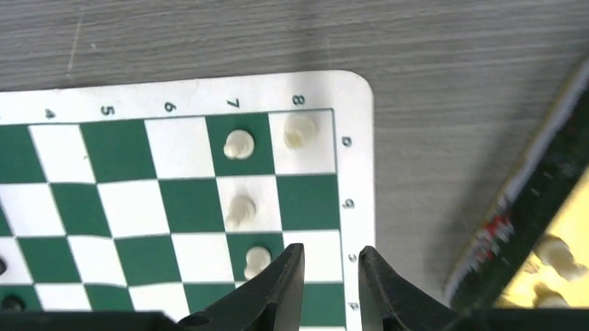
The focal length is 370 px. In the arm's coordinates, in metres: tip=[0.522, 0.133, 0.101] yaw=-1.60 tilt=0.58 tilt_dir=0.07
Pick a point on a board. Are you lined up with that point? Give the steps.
Board: at (110, 179)
Spot straight below the gripper: (338, 199)
Error right in the image ≈ -0.142 m
Error up in the image ≈ 0.011 m
Image right, in the arm's axes = (cos(yaw), sin(yaw)) = (cos(-1.60), sin(-1.60)) = (-0.029, -1.000)
Image up, in the arm's axes = (-sin(yaw), cos(yaw)) = (1.000, -0.029)
Move = error right × image right + error up × image up = -0.142 × (-0.029, -1.000) + 0.011 × (1.000, -0.029) = (0.015, 0.142) m
New position = tip + move = (0.522, 0.133) + (0.015, 0.142) = (0.537, 0.275) m
Distance to move = √(0.015² + 0.142²) = 0.143 m
Lined up (within 0.02 m)? 0.143 ≥ 0.02, so no
